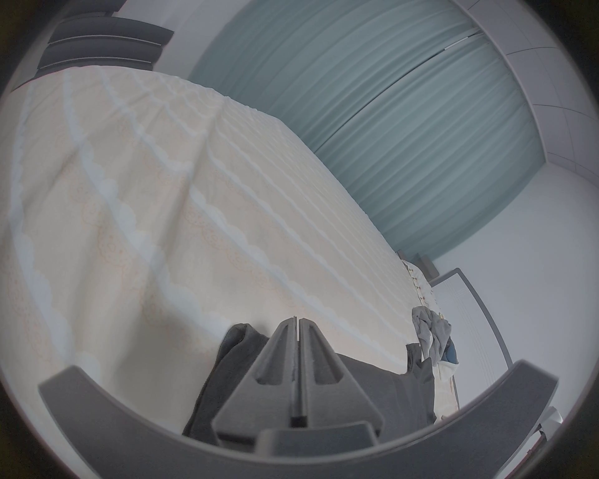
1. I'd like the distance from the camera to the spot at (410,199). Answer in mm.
roughly 1225 mm
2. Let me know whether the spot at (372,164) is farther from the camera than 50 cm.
yes
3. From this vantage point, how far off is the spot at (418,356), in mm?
roughly 308 mm
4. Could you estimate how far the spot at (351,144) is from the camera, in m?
roughly 1.109 m
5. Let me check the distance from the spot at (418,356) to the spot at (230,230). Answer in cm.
roughly 52.6 cm
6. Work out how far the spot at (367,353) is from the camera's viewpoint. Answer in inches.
roughly 7.6 in
